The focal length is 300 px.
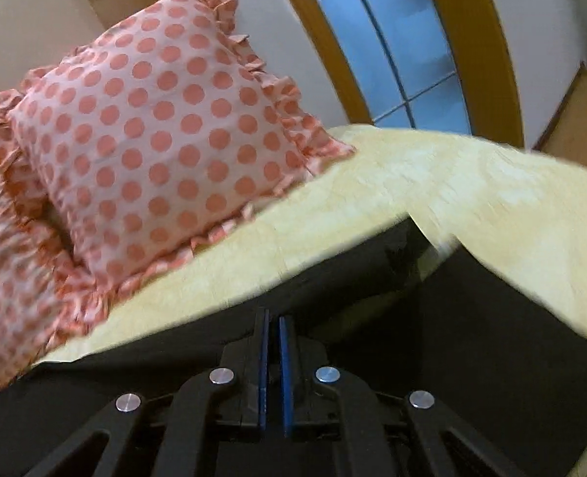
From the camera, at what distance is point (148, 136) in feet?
1.09

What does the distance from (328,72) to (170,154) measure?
0.42 m

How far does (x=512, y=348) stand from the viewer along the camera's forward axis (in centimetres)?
12.7

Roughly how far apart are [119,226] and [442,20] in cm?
153.8

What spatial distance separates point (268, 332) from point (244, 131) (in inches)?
12.79

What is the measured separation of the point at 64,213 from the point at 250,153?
0.30 meters

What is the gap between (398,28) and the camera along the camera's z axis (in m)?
0.96

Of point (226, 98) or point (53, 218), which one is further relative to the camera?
point (53, 218)

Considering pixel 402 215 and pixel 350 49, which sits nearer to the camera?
pixel 402 215

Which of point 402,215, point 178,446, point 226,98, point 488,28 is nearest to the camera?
point 178,446

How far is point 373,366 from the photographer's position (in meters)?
0.16

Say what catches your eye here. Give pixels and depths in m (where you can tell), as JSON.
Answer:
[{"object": "pants", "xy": [372, 274]}, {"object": "yellow patterned bed", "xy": [494, 196], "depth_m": 0.221}]

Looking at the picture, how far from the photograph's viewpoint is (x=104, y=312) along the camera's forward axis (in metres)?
0.36

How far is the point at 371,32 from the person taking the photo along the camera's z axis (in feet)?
3.03

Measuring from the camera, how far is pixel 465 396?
0.12m

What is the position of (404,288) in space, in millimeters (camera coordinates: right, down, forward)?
(74, 33, 189)

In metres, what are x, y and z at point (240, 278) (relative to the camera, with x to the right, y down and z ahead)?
(-0.052, 0.040, 0.290)

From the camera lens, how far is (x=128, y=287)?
37.1 cm
